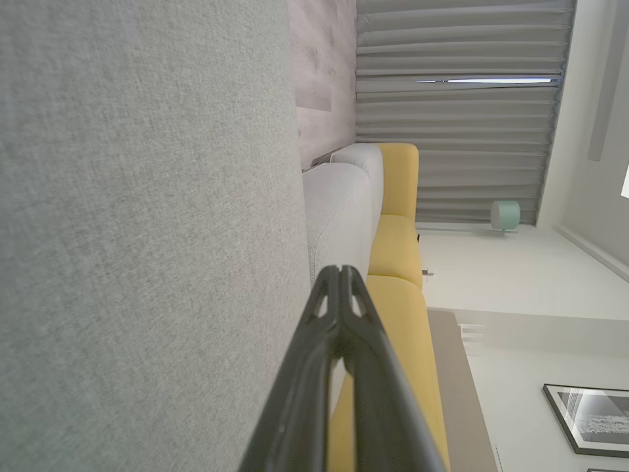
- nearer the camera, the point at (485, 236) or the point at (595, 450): The point at (595, 450)
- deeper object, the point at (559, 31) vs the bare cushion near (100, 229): The point at (559, 31)
